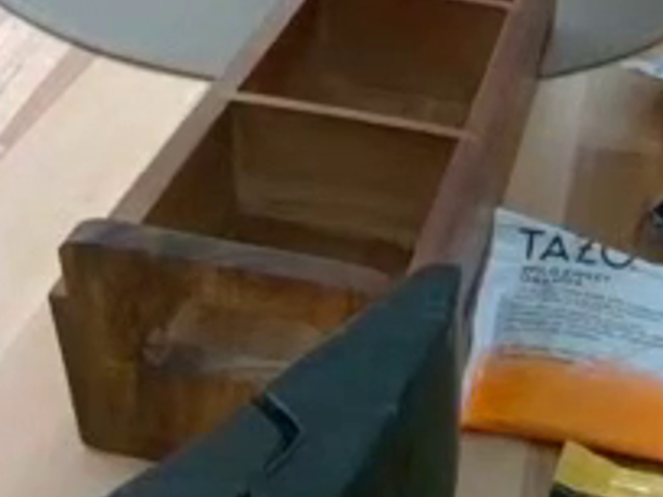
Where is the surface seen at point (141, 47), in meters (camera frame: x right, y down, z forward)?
(-0.072, -0.080, 0.428)

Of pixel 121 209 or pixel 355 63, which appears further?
pixel 355 63

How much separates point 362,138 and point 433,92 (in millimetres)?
74

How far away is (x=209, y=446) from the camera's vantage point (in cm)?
7.2

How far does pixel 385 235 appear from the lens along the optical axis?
30.9 cm

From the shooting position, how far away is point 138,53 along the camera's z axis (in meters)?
0.423

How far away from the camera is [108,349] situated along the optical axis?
0.251 meters

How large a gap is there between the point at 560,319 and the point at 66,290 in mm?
135

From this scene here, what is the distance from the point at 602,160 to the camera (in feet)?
1.197

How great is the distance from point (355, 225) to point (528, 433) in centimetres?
7.8

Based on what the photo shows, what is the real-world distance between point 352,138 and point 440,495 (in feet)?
0.686

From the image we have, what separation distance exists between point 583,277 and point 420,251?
0.298 ft

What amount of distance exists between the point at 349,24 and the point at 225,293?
0.489ft

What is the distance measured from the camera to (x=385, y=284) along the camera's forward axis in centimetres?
22.6

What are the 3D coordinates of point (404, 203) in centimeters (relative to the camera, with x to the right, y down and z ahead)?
(2.2, -1.3, 30.2)

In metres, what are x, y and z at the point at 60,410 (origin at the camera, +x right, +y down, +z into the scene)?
(-0.067, 0.040, 0.291)

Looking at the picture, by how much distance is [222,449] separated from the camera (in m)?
0.071

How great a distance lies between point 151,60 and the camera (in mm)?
419

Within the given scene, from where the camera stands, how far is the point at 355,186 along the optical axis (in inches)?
11.92
